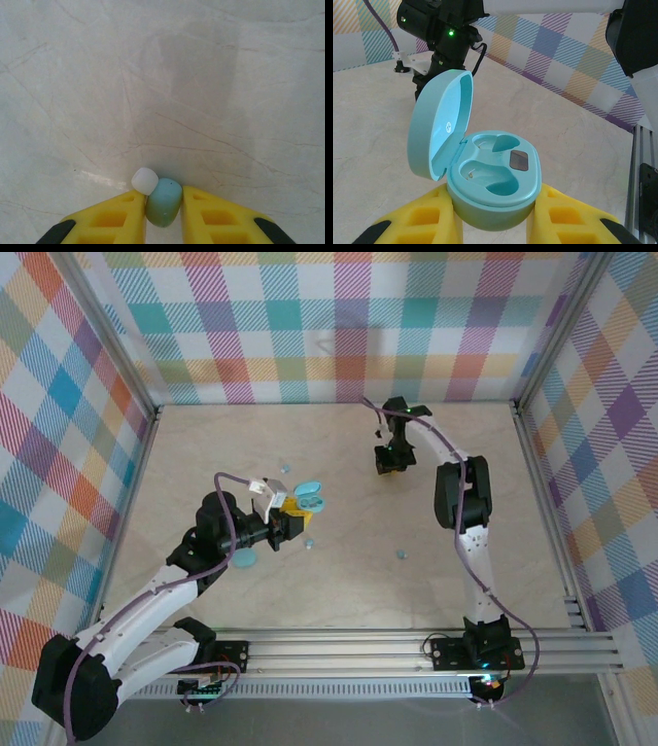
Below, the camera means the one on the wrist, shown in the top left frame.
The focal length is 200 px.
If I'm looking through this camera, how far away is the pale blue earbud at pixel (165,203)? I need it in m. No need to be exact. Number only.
0.08
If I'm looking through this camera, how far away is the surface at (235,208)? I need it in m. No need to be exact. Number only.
0.07
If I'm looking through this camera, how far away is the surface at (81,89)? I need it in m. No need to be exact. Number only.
0.09
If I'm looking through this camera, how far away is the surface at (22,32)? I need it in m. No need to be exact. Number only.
0.08
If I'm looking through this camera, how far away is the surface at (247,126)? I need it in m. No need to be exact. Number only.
0.08
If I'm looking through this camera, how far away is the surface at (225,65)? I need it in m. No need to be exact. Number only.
0.07
